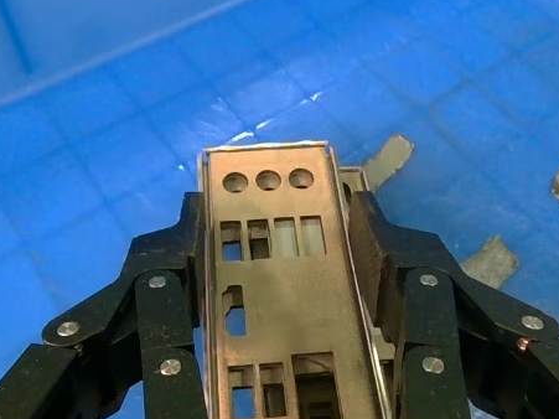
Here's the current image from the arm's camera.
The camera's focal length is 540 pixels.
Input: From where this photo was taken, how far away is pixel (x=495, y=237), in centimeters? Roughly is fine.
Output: The depth is 22 centimeters.
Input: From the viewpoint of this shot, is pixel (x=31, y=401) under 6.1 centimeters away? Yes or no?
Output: no
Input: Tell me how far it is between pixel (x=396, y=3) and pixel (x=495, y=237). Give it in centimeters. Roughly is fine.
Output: 15 centimeters or so.
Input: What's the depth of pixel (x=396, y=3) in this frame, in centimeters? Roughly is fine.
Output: 29 centimeters.
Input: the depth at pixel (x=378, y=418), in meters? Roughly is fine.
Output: Close to 0.14 meters.
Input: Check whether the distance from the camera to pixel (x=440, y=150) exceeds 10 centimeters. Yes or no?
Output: yes
